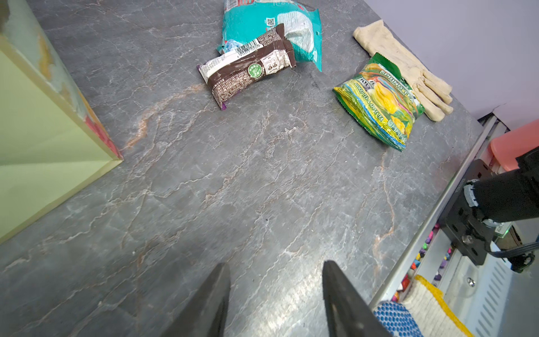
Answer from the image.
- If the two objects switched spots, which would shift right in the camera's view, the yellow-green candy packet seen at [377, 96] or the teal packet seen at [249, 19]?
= the teal packet
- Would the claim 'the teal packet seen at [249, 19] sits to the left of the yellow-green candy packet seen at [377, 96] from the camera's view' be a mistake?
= no
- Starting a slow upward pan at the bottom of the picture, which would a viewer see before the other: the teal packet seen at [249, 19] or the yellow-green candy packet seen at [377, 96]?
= the yellow-green candy packet
